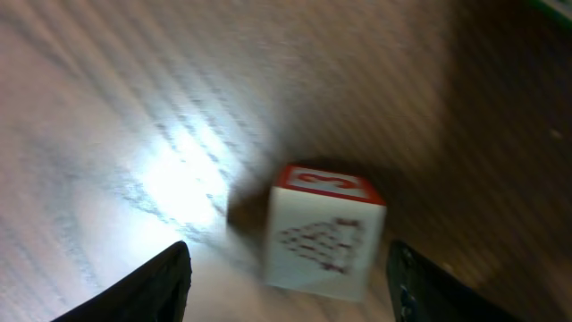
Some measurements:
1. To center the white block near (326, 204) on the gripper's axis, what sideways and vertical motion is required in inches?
0.5 inches to the right, 1.1 inches up
